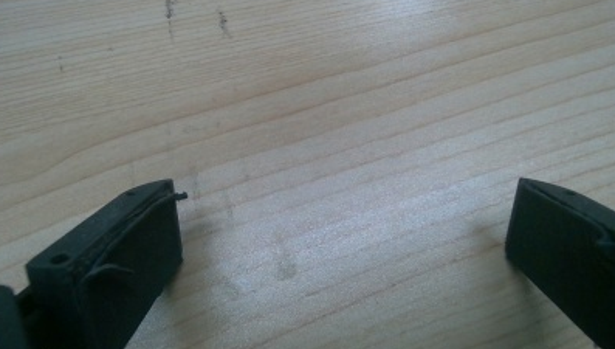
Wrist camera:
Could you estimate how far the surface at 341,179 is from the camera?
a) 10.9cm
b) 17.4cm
a)

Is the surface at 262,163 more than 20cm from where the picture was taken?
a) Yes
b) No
b)

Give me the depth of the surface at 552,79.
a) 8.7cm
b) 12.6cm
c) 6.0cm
b)

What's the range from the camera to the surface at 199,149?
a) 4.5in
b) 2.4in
a)

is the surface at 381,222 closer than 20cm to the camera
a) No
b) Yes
b)

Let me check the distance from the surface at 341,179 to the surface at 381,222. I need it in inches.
0.7in.

